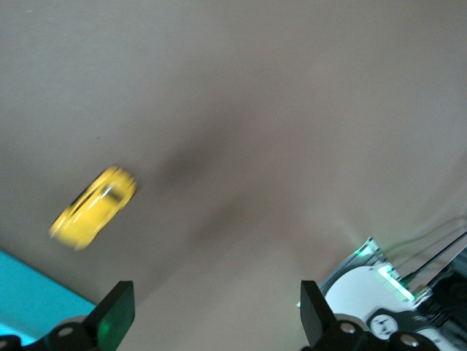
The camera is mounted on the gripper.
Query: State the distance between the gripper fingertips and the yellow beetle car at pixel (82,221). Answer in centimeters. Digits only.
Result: 23.0
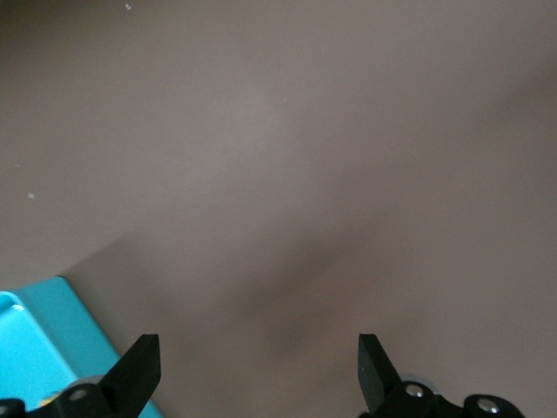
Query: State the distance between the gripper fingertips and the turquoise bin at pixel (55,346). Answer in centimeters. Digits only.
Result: 33.4
